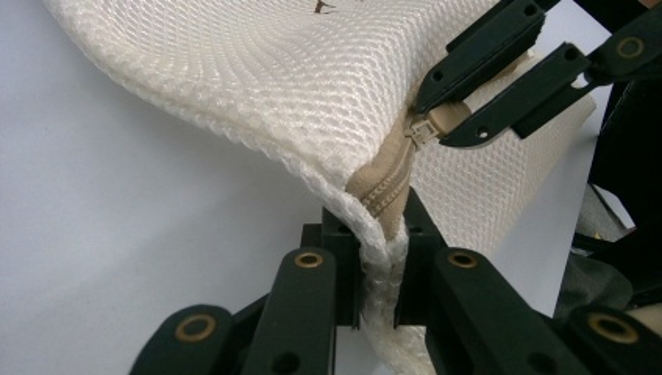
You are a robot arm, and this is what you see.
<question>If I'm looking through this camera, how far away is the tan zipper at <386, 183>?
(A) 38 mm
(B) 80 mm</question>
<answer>B</answer>
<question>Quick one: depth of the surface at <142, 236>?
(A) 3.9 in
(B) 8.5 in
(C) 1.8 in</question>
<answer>A</answer>
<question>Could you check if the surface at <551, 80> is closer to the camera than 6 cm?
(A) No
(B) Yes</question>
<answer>A</answer>
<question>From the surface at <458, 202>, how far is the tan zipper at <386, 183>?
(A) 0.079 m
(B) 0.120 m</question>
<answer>A</answer>
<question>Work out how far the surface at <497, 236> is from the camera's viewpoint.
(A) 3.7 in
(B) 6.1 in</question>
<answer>B</answer>
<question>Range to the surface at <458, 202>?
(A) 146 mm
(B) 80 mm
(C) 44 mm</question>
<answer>A</answer>
